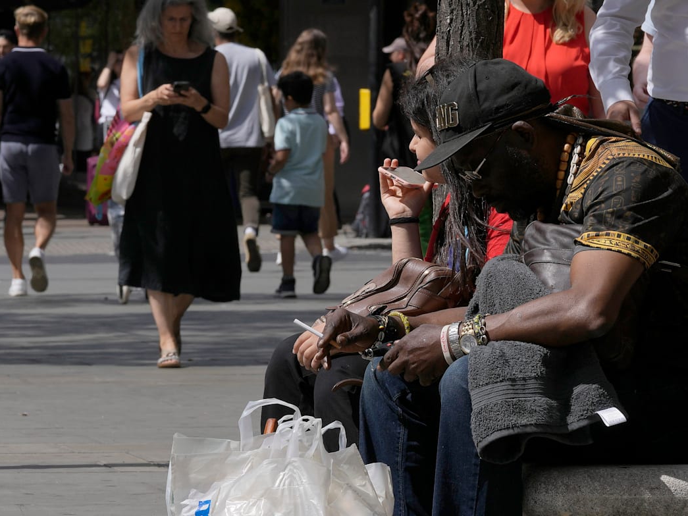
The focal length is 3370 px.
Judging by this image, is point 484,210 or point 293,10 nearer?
point 484,210

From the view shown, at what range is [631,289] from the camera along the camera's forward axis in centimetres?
680

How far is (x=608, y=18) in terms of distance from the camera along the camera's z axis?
1033cm

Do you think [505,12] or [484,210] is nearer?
[484,210]

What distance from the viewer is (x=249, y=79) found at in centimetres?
2389

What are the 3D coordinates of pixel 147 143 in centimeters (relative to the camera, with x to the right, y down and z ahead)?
(-98, -57, 1678)

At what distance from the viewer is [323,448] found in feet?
23.3

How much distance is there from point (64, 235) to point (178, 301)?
1980 cm

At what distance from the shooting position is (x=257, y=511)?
273 inches

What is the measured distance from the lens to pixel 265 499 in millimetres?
6964

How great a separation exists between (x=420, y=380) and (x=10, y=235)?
53.9 feet

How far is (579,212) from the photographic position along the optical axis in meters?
7.04

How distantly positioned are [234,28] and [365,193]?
11.2 m

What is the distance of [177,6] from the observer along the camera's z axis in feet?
54.1

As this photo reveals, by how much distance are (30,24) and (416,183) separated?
47.3ft

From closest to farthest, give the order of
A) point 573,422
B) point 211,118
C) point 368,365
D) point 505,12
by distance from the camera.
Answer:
point 573,422
point 368,365
point 505,12
point 211,118

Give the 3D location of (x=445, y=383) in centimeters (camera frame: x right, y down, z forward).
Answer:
(21, 26, 696)

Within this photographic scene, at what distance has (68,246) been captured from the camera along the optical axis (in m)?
33.4

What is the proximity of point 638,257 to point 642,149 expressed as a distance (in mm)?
440

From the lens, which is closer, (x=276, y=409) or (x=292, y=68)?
(x=276, y=409)

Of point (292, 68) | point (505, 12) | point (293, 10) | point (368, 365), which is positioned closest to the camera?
point (368, 365)

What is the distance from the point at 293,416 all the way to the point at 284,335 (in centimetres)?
1149

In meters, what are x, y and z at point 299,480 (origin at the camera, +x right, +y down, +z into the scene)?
(-0.09, 0.46, 6.97)
